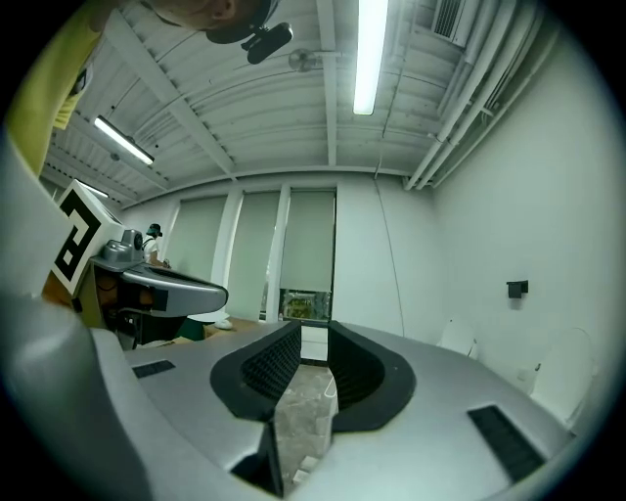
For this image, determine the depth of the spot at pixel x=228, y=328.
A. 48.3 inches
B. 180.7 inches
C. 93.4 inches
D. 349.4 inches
A
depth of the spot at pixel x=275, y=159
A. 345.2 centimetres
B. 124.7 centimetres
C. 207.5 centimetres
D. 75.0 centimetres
C
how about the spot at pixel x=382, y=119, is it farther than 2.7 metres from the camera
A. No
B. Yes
A
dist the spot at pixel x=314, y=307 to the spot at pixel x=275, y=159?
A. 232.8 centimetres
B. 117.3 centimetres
A
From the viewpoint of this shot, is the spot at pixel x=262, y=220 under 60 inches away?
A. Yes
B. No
B
